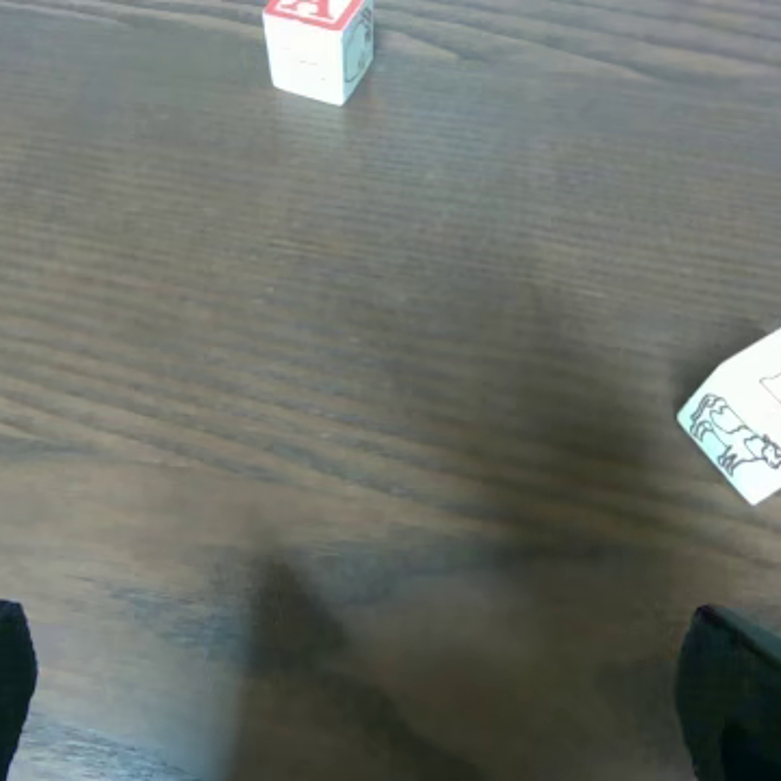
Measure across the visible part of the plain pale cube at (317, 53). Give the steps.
True size: about 3.8 cm
Edge pixels: (267, 53), (372, 53)
Size in pixels = 372 - 267 = 105 px
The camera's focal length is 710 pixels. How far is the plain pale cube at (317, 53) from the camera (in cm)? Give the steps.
Distance = focal length * true size / size in pixels = 710 * 3.8 / 105 = 25.7 cm
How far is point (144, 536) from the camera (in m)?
0.186
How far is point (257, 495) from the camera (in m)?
0.191
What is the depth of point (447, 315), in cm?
21.6
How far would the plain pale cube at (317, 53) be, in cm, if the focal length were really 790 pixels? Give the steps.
Distance = focal length * true size / size in pixels = 790 * 3.8 / 105 = 28.6 cm
